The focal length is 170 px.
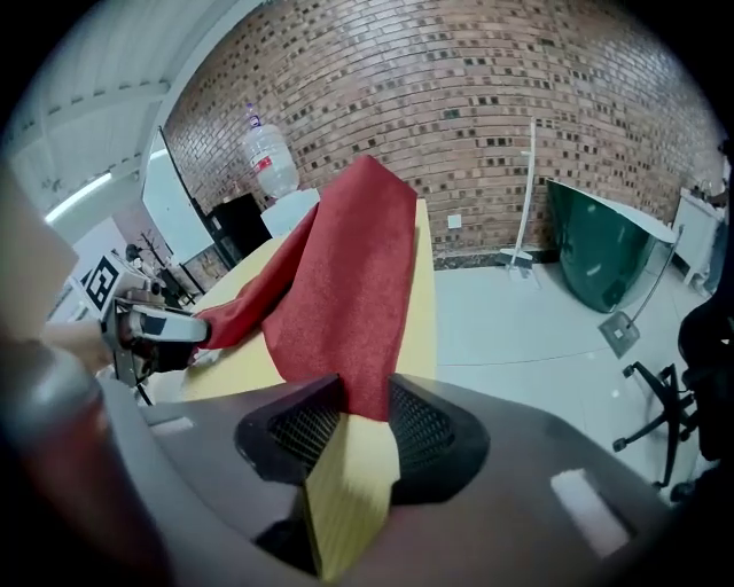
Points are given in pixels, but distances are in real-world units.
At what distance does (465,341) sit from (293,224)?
3.868ft

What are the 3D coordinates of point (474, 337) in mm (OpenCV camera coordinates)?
(594, 254, 836)

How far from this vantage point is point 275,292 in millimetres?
198

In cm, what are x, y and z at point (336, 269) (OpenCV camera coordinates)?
(-2.3, -1.7, 14.1)

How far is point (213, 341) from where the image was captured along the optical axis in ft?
0.554

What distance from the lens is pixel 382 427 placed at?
92 millimetres

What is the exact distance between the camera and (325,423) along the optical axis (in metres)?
0.095

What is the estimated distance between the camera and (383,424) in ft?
0.304

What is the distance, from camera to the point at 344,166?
0.998 metres

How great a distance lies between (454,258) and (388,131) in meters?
0.984

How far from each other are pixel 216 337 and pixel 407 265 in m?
0.239

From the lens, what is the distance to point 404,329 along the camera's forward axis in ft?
0.451

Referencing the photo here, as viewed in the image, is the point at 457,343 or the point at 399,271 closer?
the point at 399,271

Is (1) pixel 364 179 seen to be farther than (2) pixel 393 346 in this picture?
Yes

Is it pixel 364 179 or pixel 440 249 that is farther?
pixel 440 249

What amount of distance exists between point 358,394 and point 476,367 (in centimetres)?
86.4

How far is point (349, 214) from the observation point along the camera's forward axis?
6.12 inches

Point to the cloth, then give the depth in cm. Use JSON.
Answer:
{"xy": [343, 264], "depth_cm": 14.5}
